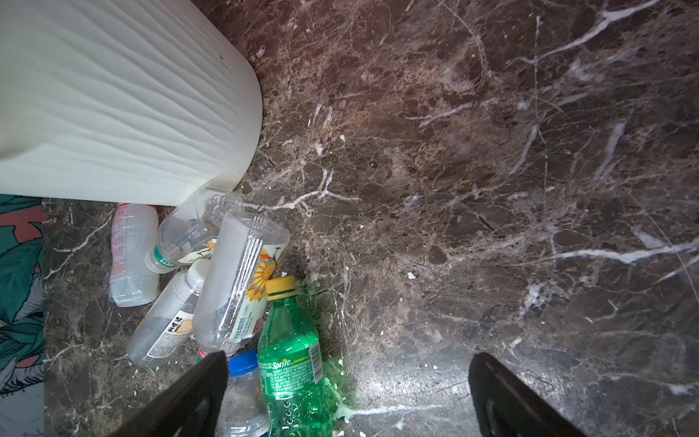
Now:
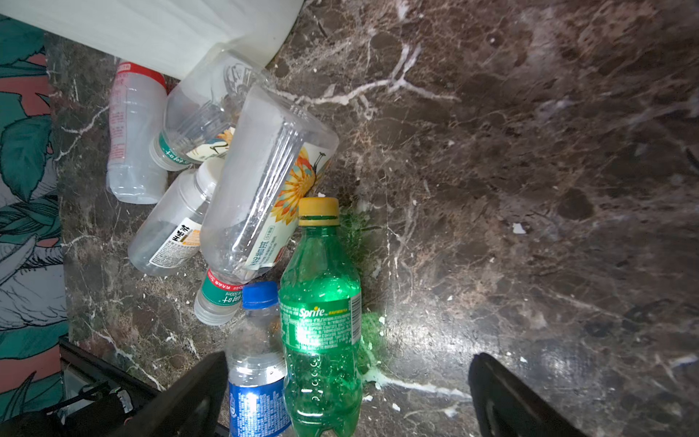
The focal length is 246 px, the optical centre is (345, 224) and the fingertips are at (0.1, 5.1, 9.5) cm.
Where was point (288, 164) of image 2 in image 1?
[254, 260]
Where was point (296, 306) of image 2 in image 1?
[269, 361]
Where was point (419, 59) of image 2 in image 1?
[334, 177]
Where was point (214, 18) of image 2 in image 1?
[195, 172]
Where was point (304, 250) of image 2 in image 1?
[273, 318]
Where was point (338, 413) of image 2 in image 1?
out of view
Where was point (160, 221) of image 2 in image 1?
[156, 317]
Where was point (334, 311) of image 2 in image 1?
[298, 360]
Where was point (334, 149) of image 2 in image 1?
[287, 241]
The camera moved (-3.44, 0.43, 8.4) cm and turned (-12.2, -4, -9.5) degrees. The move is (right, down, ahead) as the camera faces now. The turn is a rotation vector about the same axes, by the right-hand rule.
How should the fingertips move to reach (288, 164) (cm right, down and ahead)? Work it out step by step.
Same point in image 1: (254, 260)
Lens distortion: small, but non-square pixels can throw off triangulation
Depth ≈ 16.1 cm
Right of the camera ≈ -3.8 cm
Down from the camera ≈ -3.7 cm
From the fingertips = (right, down, depth) − fingertips = (-3.8, -3.7, 16.1) − (0.1, 5.1, 9.5) = (-3.9, -8.8, 6.6) cm
Would closing now pinch that exact spot? no
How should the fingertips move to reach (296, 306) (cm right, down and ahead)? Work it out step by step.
Same point in image 1: (269, 361)
Lens distortion: small, but non-square pixels can throw off triangulation
Depth ≈ 16.3 cm
Right of the camera ≈ -3.3 cm
Down from the camera ≈ 5.0 cm
From the fingertips = (right, down, depth) − fingertips = (-3.3, 5.0, 16.3) − (0.1, 5.1, 9.5) = (-3.4, -0.1, 6.8) cm
Would closing now pinch that exact spot? no
